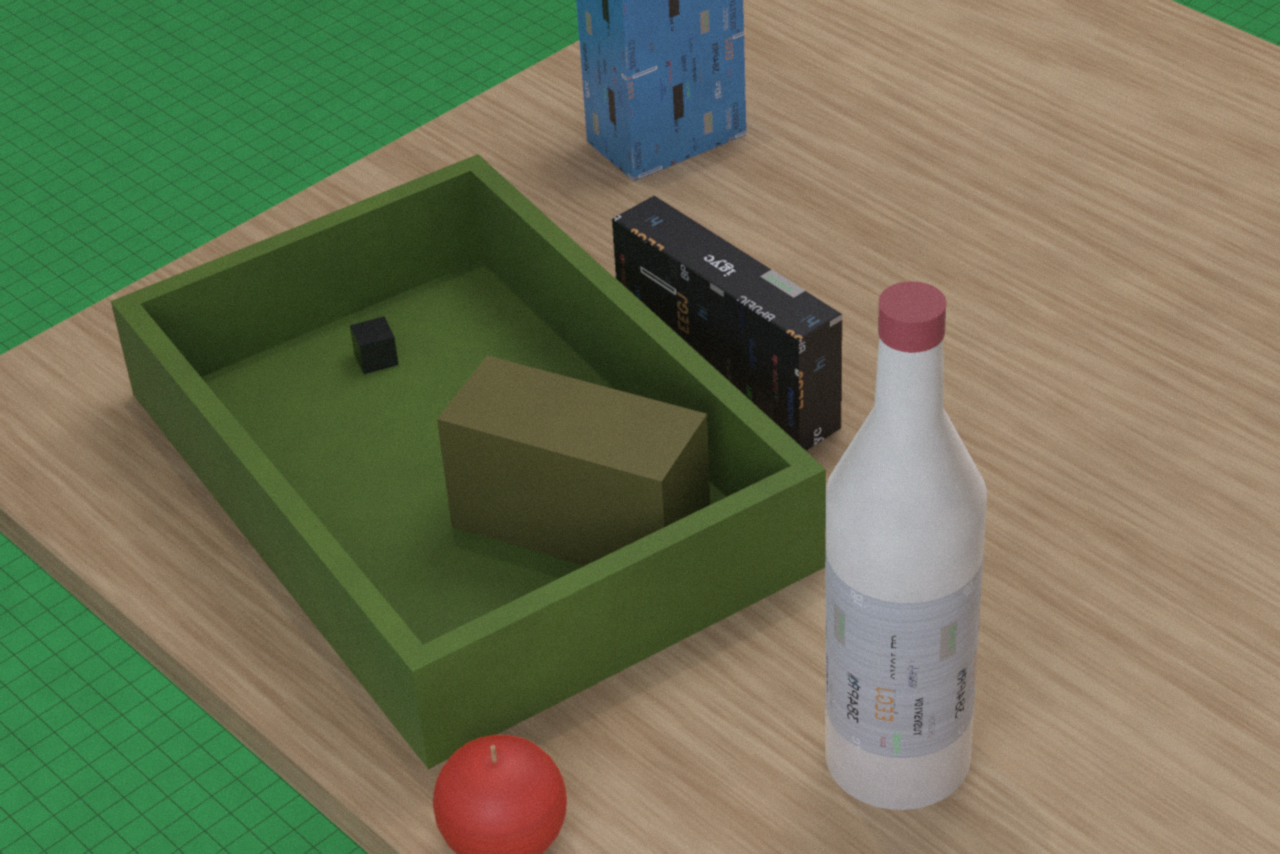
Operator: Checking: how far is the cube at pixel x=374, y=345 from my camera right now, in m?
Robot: 1.52 m
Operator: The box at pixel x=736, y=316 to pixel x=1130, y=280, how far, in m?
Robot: 0.29 m
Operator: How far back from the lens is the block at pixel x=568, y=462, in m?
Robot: 1.34 m
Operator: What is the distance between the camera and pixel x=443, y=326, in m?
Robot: 1.56 m
